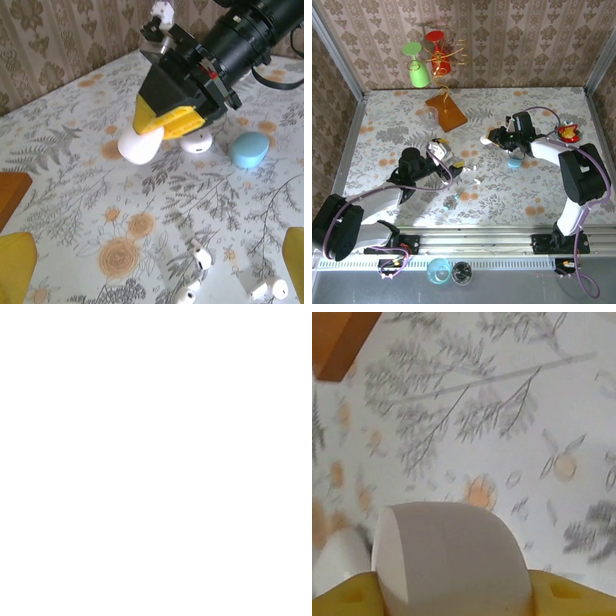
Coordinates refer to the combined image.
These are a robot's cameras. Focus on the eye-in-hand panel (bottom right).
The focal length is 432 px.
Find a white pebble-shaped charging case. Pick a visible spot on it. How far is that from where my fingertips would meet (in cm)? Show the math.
Where the fingertips would meet: pixel (455, 599), depth ≈ 9.3 cm
White pebble-shaped charging case: pixel (454, 606), depth ≈ 7.4 cm
Ahead = object depth − fingertip depth = 7.4 − 9.3 = -1.9 cm
Right of the fingertips ≈ -0.1 cm
Down from the fingertips ≈ -0.6 cm
Total distance = √(ahead² + right² + down²) = √((-1.9)² + (-0.1)² + (-0.6)²) = 2.0 cm
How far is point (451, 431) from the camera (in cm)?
20.7
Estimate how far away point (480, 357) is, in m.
0.191
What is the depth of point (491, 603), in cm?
7.5
